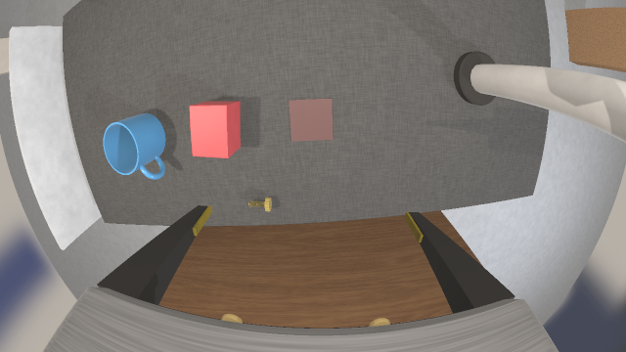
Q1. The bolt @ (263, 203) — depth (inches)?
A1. Somewhere near 15.3 in.

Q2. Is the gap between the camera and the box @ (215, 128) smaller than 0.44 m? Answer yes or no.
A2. yes

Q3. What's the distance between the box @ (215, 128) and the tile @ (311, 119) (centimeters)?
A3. They're about 13.9 cm apart.

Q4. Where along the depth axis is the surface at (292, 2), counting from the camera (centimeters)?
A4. 27.9 cm from the camera.

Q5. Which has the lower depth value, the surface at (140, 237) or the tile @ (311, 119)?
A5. The tile @ (311, 119) sits closer.

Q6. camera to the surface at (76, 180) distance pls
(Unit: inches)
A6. Depth: 16.5 in.

